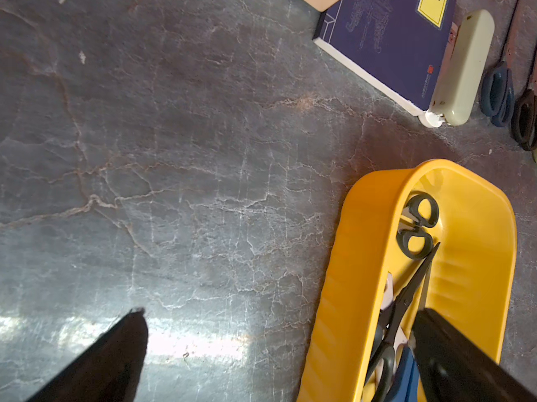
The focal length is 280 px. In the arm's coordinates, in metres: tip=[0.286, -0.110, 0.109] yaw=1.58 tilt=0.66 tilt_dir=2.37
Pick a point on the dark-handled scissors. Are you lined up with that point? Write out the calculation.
Dark-handled scissors: pixel (391, 315)
Spot straight below the gripper: (207, 246)
Offset right in the image: about 0.159 m
Offset up in the image: about -0.077 m
Image right, in the arm's axes = (cos(yaw), sin(yaw)) = (cos(1.58), sin(1.58)) = (-0.009, 1.000)
Image up, in the arm's axes = (-sin(yaw), cos(yaw)) = (-1.000, -0.009)
Move = offset right * image right + offset up * image up = 0.159 * (-0.009, 1.000) + (-0.077) * (-1.000, -0.009) = (0.076, 0.160) m
New position = tip + move = (0.286, -0.110) + (0.076, 0.160) = (0.362, 0.050) m
Distance to move = sqrt(0.076^2 + 0.160^2) = 0.177 m
Lined up (within 0.02 m)? 0.177 >= 0.02, so no
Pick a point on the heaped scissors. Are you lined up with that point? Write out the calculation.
Heaped scissors: pixel (495, 101)
Spot straight below the gripper: (207, 246)
Offset right in the image: about 0.343 m
Offset up in the image: about 0.119 m
Image right, in the arm's axes = (cos(yaw), sin(yaw)) = (cos(1.58), sin(1.58)) = (-0.009, 1.000)
Image up, in the arm's axes = (-sin(yaw), cos(yaw)) = (-1.000, -0.009)
Move = offset right * image right + offset up * image up = 0.343 * (-0.009, 1.000) + 0.119 * (-1.000, -0.009) = (-0.122, 0.342) m
New position = tip + move = (0.286, -0.110) + (-0.122, 0.342) = (0.164, 0.232) m
Distance to move = sqrt((-0.122)^2 + 0.342^2) = 0.363 m
Lined up (within 0.02 m)? 0.363 >= 0.02, so no
